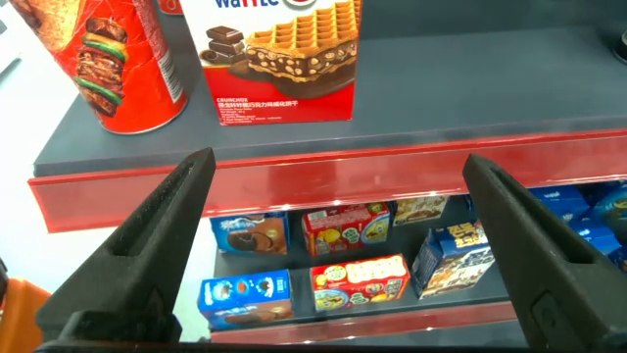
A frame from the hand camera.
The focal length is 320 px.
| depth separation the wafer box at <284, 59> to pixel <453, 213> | 0.450 m |
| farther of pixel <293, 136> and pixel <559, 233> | pixel <293, 136> |
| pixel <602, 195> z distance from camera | 0.525 m |
